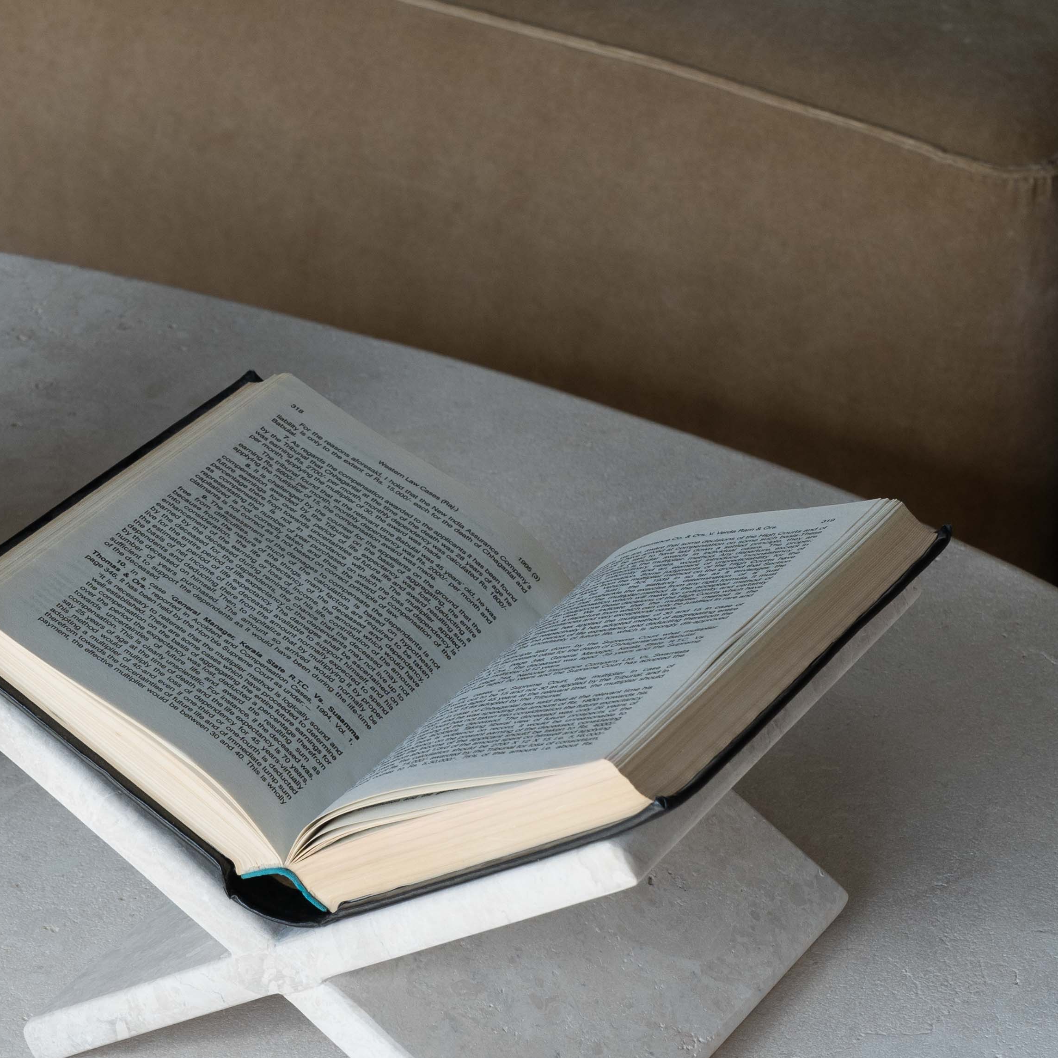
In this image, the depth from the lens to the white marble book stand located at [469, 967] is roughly 75.8cm.
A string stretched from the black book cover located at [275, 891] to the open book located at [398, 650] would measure 9.9cm.
